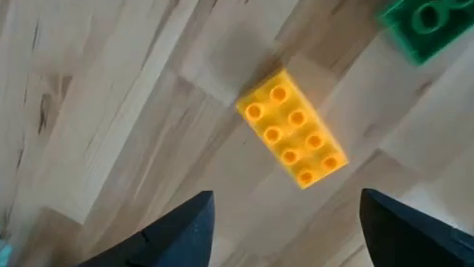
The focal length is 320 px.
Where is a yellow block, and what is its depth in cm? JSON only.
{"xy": [293, 142], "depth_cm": 17.7}
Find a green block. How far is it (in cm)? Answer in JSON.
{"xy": [450, 8], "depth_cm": 14.5}
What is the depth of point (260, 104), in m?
0.168
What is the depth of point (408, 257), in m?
0.076
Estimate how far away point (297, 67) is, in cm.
18.0
